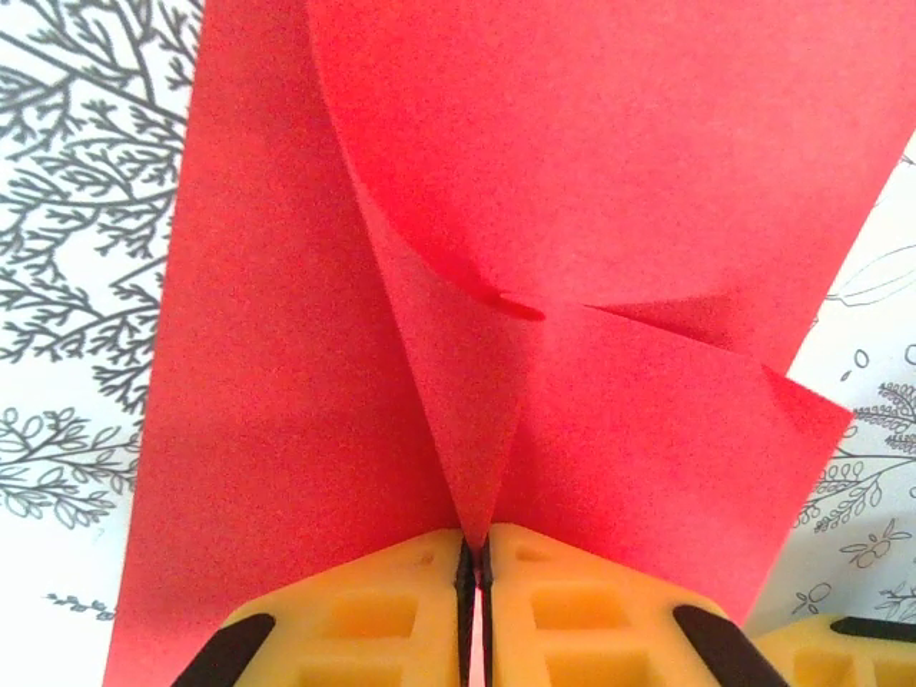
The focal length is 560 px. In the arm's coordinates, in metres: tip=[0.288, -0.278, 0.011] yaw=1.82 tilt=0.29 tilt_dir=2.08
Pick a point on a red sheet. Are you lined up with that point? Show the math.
Red sheet: at (382, 329)
Going straight down, the gripper lands at: (473, 548)
Gap right in the picture: about -0.012 m
Gap up in the picture: about 0.041 m
Picture right, in the arm's axes = (cos(yaw), sin(yaw)) = (cos(1.82), sin(1.82)) = (-0.247, 0.969)
Picture up, in the arm's axes = (-sin(yaw), cos(yaw)) = (-0.969, -0.247)
Move = gap right * picture right + gap up * picture up = -0.012 * (-0.247, 0.969) + 0.041 * (-0.969, -0.247) = (-0.037, -0.022) m
New position = tip + move = (0.288, -0.278) + (-0.037, -0.022) = (0.251, -0.300) m
Length of the move = sqrt((-0.037)^2 + (-0.022)^2) = 0.043 m
Lined up (within 0.02 m)? 0.043 >= 0.02, so no
